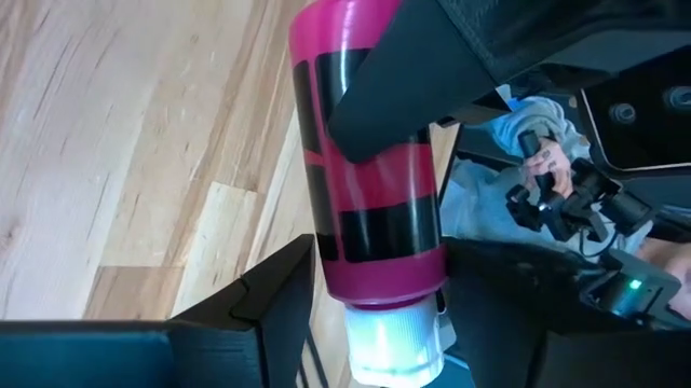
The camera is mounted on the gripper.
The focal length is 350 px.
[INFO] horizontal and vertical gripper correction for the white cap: right: 0.1 inches, down: 0.5 inches
